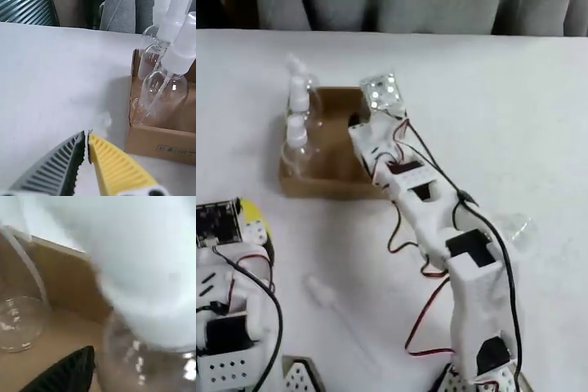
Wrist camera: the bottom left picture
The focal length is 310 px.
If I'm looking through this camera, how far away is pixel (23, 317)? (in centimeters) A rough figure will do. roughly 19 centimeters
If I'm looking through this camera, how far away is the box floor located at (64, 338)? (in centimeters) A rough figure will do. roughly 19 centimeters
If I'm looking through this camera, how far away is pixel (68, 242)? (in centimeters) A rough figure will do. roughly 24 centimeters
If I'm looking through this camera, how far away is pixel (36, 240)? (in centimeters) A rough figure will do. roughly 17 centimeters
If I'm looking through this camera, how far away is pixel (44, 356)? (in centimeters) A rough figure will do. roughly 18 centimeters
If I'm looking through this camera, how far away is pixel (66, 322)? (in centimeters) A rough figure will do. roughly 20 centimeters
